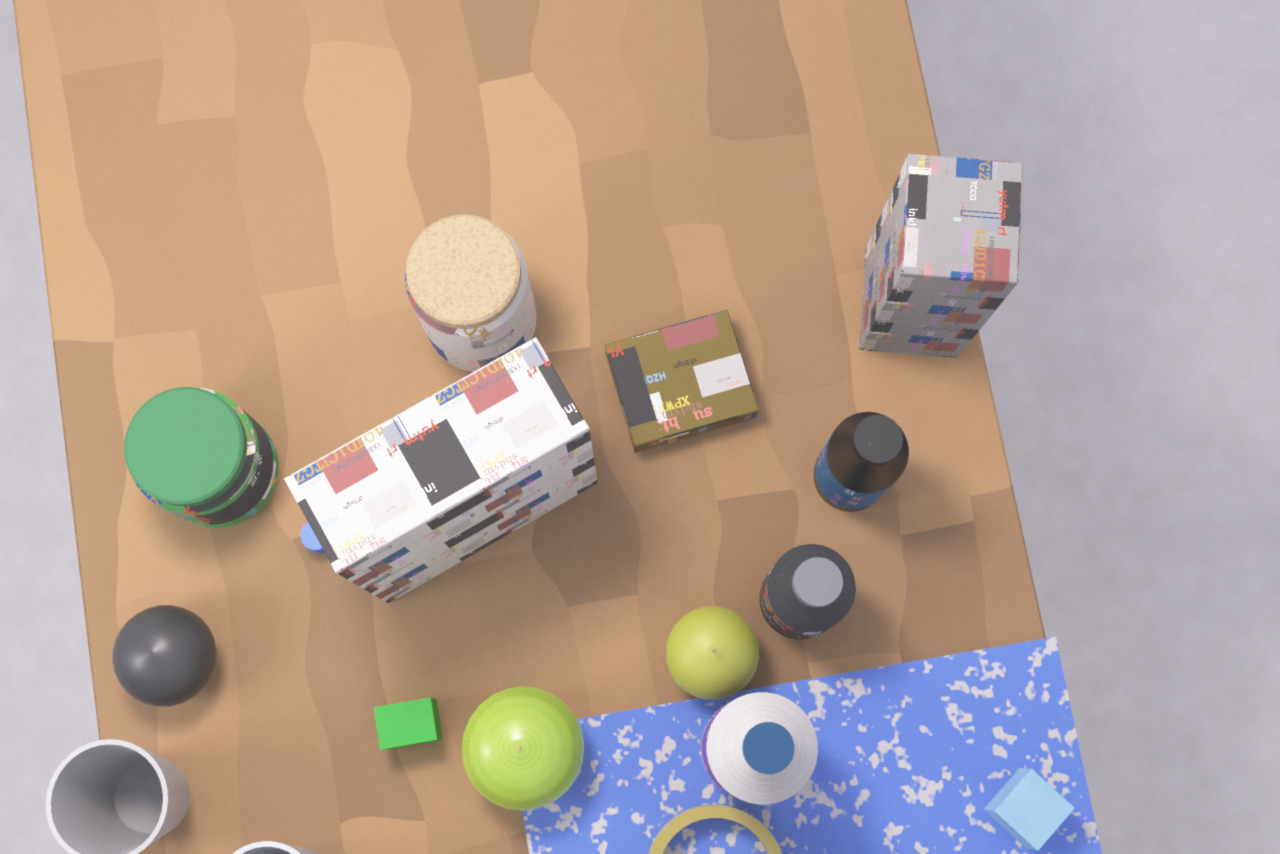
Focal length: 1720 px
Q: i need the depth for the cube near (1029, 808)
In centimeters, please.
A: 111.4 centimeters
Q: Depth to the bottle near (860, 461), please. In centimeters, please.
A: 106.9 centimeters
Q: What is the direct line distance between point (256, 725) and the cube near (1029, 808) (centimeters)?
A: 51.5 centimeters
